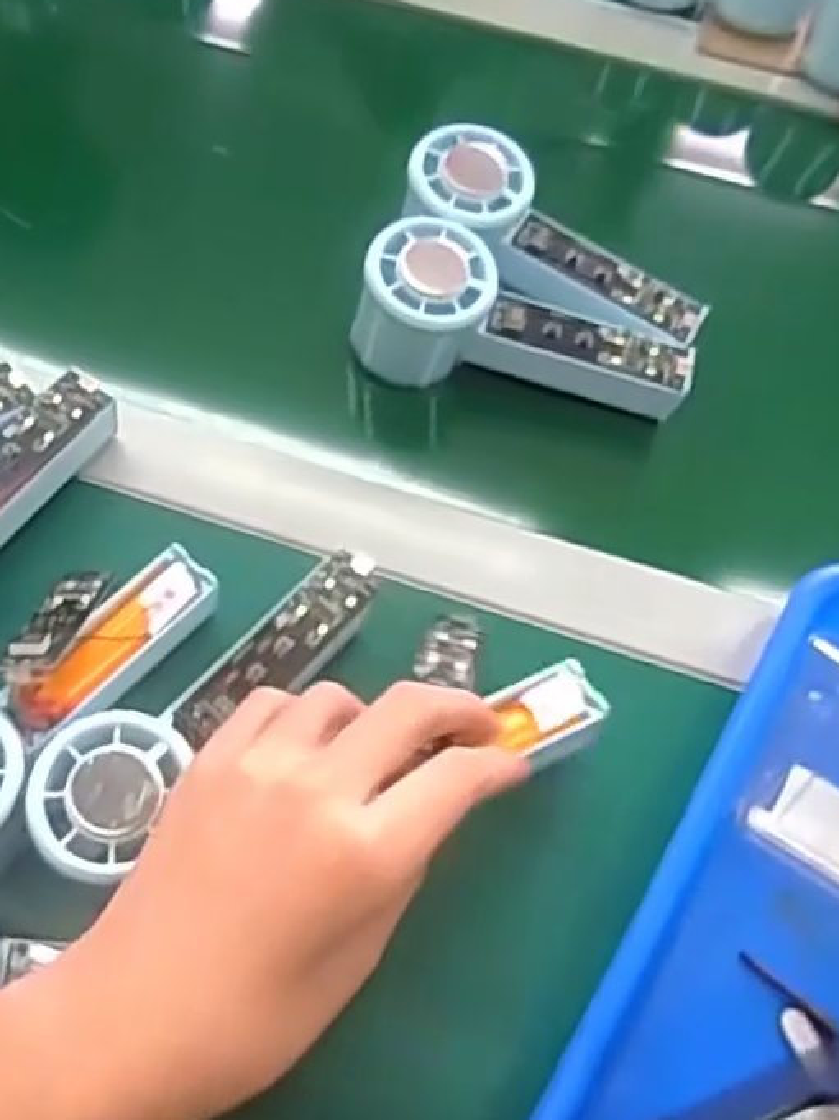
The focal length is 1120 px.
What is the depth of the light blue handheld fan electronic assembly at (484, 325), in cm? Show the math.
Opposite edges: (355, 306), (694, 354)
Actual size ≈ 15.3 cm
Apparent size = sqrt((694 - 355)^2 + (354 - 306)^2) = 342 px
Distance from the camera = focal length * actual size / apparent size = 1120 * 15.3 / 342 = 50.1 cm
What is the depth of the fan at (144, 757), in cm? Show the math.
Opposite edges: (349, 553), (46, 865)
Actual size ≈ 16.0 cm
Apparent size = sqrt((349 - 46)^2 + (865 - 553)^2) = 435 px
Distance from the camera = focal length * actual size / apparent size = 1120 * 16.0 / 435 = 41.2 cm
